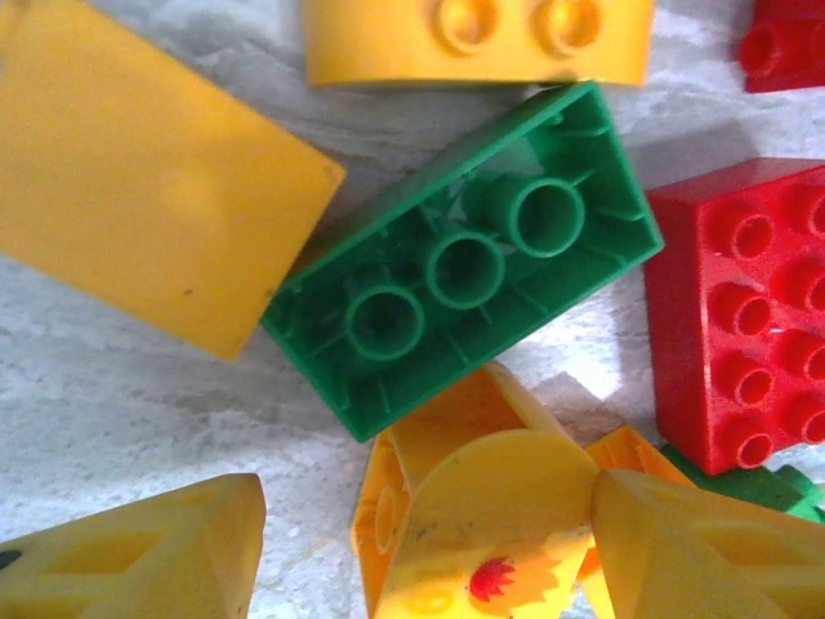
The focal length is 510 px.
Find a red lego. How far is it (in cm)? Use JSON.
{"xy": [737, 276], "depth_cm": 9.9}
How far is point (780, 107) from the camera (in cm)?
10.9
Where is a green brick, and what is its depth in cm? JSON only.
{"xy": [529, 216], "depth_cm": 9.3}
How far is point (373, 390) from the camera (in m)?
0.095
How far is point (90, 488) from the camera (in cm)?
10.7
